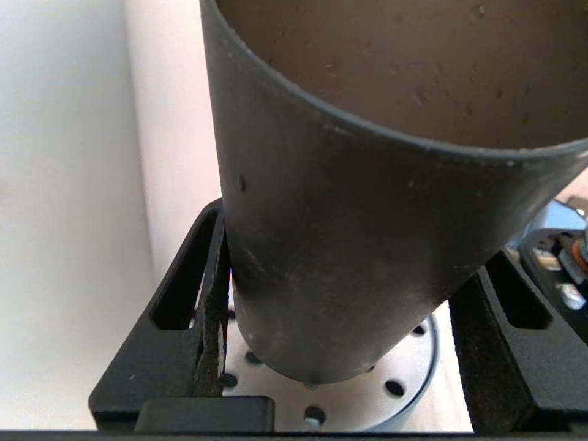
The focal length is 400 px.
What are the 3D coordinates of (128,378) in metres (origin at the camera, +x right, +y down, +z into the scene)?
(-0.040, 0.038, 0.095)

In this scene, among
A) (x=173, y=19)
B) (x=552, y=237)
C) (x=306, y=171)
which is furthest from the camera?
(x=552, y=237)

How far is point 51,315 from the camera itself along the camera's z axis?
0.115 m

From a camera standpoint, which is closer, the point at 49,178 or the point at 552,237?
the point at 49,178

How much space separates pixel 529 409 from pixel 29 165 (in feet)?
0.427

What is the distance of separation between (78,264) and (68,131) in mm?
39

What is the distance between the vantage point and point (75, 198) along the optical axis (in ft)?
0.339

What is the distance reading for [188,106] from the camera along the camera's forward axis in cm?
14.0

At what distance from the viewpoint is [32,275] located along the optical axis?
105 mm

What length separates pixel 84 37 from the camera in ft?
0.294

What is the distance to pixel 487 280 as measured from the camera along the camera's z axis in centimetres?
12.3

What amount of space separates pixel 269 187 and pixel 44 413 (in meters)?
0.120

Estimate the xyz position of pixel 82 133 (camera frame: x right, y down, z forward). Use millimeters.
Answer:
(-52, -22, 98)

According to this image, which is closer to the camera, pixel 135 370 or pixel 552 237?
pixel 135 370

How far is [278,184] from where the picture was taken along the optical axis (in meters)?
0.081

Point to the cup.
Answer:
(369, 233)

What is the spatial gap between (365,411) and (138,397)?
0.097 m

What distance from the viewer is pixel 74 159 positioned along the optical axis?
0.098m
